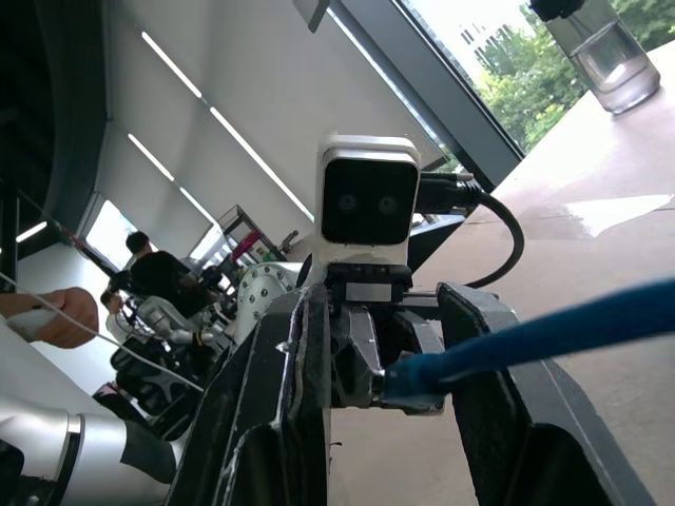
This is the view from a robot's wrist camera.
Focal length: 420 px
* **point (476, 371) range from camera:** 6.9 cm
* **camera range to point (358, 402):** 10.8 cm
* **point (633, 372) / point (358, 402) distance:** 22.2 cm
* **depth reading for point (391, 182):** 17.1 cm
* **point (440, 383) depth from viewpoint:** 7.5 cm
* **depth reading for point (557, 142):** 63.1 cm
